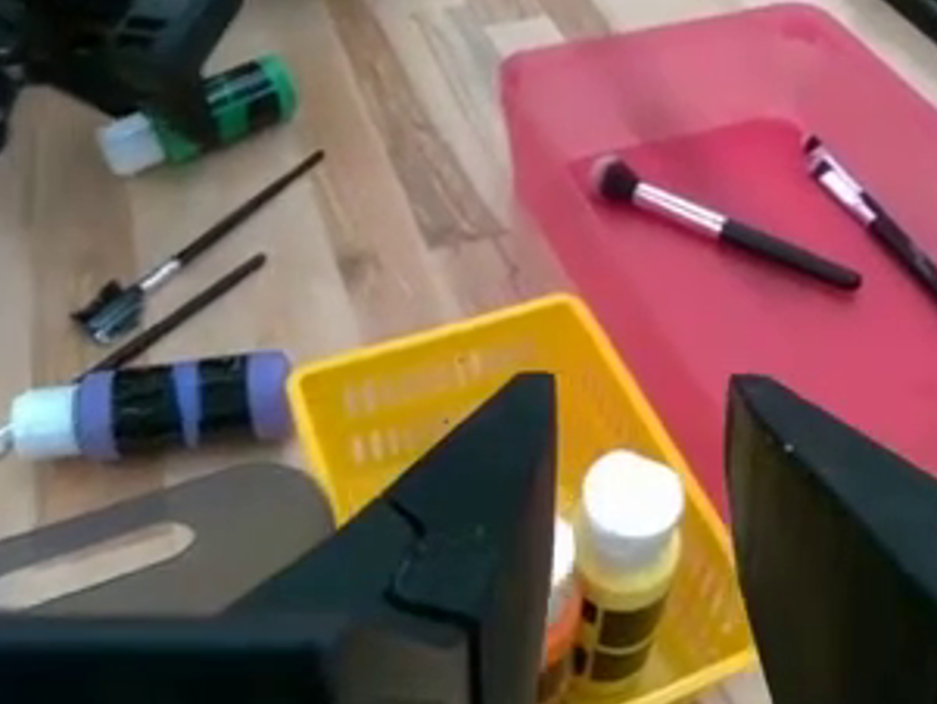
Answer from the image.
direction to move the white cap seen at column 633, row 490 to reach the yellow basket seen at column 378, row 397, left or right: left
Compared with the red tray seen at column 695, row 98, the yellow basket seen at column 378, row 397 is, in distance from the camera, closer.
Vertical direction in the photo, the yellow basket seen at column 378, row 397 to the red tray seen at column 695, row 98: up.
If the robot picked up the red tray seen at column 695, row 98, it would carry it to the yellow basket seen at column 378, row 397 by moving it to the left in the frame.
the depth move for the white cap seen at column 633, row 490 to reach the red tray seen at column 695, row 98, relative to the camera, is farther
